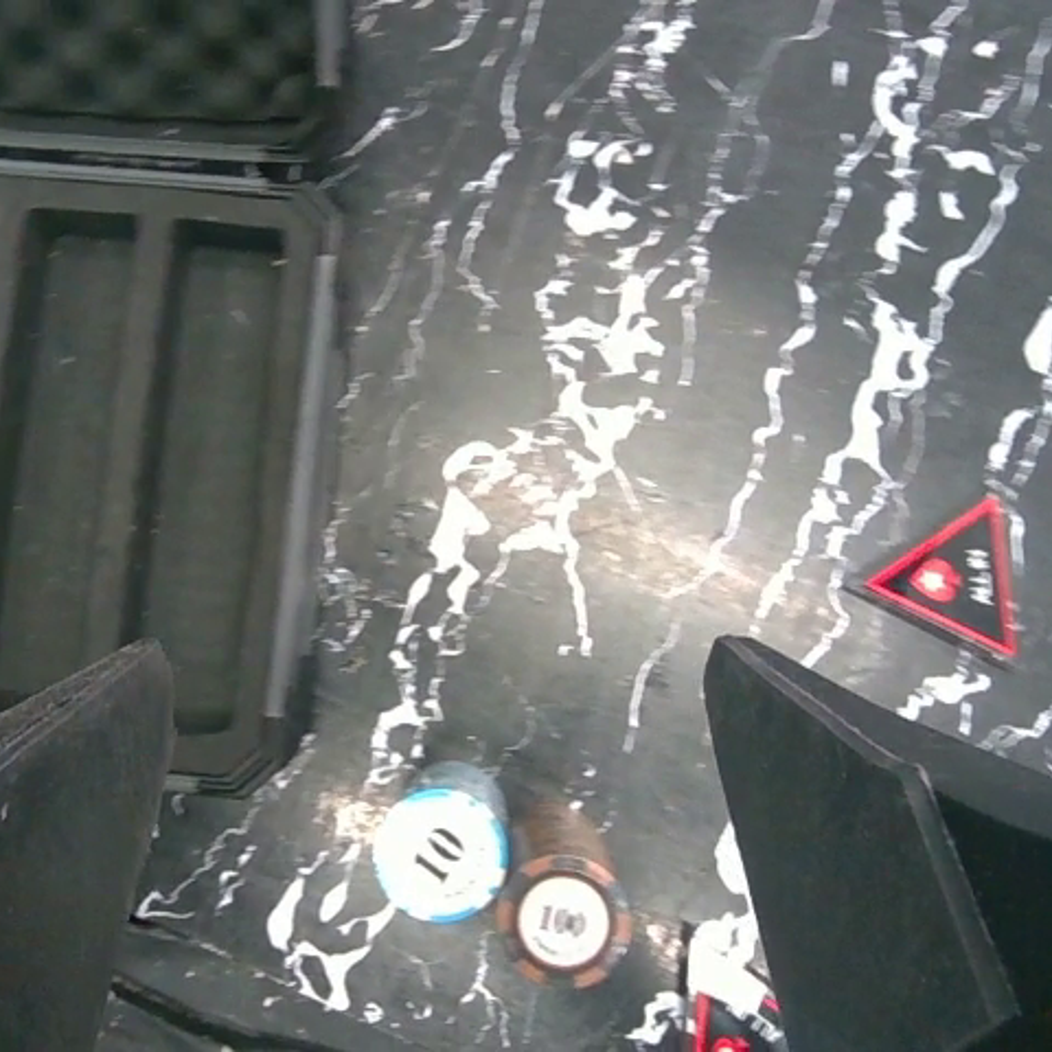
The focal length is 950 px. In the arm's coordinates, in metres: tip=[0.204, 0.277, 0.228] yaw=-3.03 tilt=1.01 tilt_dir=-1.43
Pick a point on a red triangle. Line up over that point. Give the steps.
Red triangle: at (952, 575)
Where the gripper would land: (468, 662)
Offset right in the image: about 0.179 m
Offset up in the image: about 0.030 m
Image right, in the arm's axes = (cos(yaw), sin(yaw)) = (cos(-3.03), sin(-3.03)) = (-0.994, -0.111)
Image up, in the arm's axes = (-sin(yaw), cos(yaw)) = (0.111, -0.994)
Move = offset right * image right + offset up * image up = 0.179 * (-0.994, -0.111) + 0.030 * (0.111, -0.994) = (-0.175, -0.050) m
Goal = tip + move = (0.204, 0.277) + (-0.175, -0.050) = (0.029, 0.227) m
Distance to move = sqrt((-0.175)^2 + (-0.050)^2) = 0.182 m
Lined up to begin with (within 0.02 m)? 0.182 >= 0.02, so no
